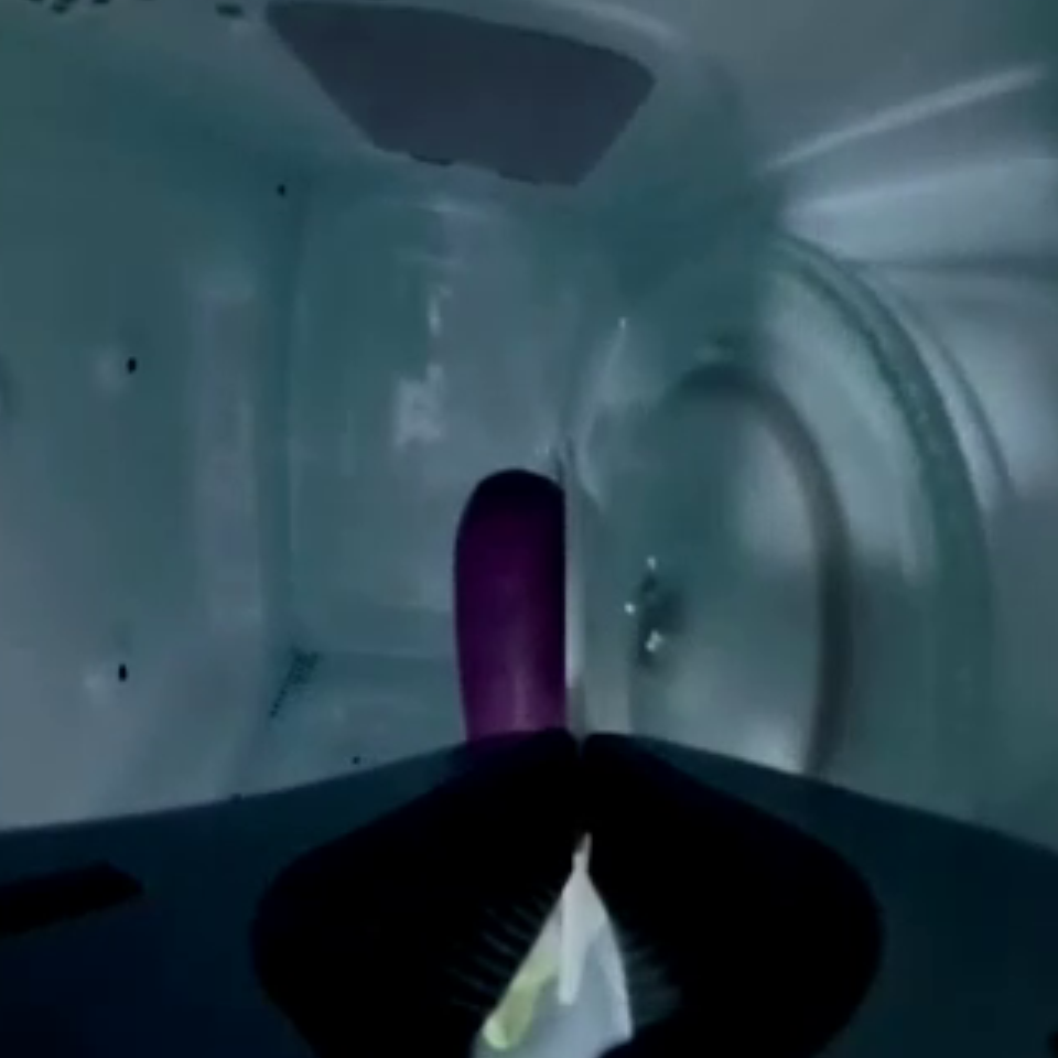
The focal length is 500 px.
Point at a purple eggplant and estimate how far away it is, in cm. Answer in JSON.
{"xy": [507, 600], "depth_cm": 14.0}
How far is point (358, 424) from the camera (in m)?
0.262
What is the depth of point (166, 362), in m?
0.160
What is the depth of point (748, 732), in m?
0.136
